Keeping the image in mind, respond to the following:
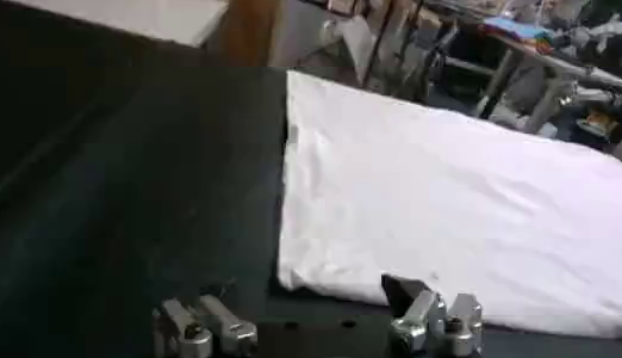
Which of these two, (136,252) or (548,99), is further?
(548,99)

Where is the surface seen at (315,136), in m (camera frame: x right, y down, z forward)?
(0.004, -0.049, 0.462)

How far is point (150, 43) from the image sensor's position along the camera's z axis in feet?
1.88

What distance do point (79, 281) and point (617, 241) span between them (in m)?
0.52

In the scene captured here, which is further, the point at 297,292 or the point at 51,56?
the point at 51,56

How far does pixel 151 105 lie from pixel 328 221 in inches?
9.35

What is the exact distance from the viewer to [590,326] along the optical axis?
312 millimetres

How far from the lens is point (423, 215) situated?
0.38 meters

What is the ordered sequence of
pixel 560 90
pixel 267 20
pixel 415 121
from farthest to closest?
1. pixel 560 90
2. pixel 267 20
3. pixel 415 121

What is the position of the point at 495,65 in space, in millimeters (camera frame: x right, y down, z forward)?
(1851, -1145, 4078)

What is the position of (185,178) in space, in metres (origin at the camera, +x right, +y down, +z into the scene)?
(-0.108, 0.000, 0.333)

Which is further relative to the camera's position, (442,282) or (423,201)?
(423,201)

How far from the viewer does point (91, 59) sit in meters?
0.48

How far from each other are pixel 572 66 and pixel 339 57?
8.039 feet

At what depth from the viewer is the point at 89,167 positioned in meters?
0.31

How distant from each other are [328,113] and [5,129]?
1.155 ft

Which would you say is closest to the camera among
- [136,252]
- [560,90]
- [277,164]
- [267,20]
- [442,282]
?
[136,252]

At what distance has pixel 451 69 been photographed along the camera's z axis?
4.27 meters

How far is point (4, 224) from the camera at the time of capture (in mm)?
242

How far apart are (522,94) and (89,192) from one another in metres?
3.56

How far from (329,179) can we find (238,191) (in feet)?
0.32

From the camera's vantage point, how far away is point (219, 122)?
433 millimetres

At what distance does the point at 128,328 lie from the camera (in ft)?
0.69
